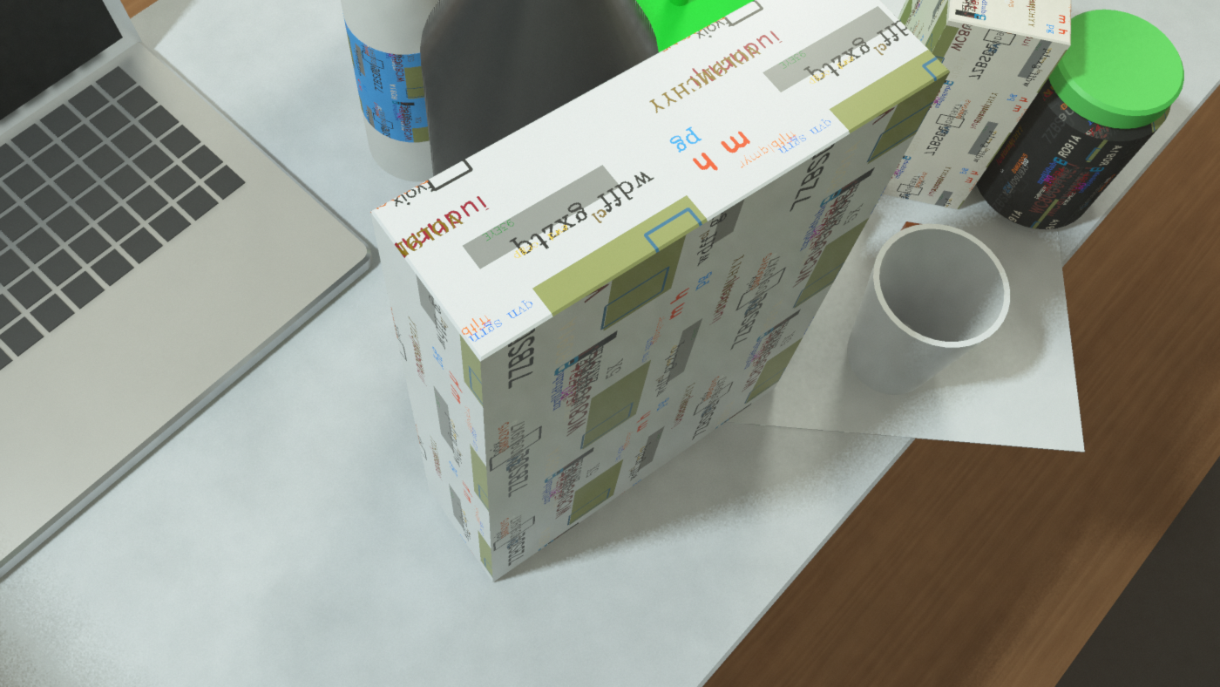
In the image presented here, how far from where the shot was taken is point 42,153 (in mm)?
639

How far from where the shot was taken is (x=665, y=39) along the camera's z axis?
0.700 meters

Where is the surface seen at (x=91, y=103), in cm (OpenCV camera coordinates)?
(-29.6, -13.7, 65.5)

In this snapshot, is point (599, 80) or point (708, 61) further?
point (599, 80)

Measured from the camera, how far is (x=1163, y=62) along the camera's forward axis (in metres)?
0.595

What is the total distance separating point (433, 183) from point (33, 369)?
34.9 centimetres

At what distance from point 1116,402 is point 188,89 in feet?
3.926

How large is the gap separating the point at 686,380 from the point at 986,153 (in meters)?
0.257

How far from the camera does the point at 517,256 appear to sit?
1.102 ft

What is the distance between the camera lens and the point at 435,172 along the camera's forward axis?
0.469 meters

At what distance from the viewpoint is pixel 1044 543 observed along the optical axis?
1359 millimetres

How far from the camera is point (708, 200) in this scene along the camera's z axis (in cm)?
34.9

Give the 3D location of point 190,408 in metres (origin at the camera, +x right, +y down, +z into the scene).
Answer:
(-0.215, 0.033, 0.587)

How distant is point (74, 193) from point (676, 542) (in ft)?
1.243

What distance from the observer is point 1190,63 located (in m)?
0.750

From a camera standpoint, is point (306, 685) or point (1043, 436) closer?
point (306, 685)

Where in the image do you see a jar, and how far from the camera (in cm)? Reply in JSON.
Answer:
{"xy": [1085, 120], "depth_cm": 59.5}

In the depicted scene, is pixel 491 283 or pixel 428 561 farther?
pixel 428 561
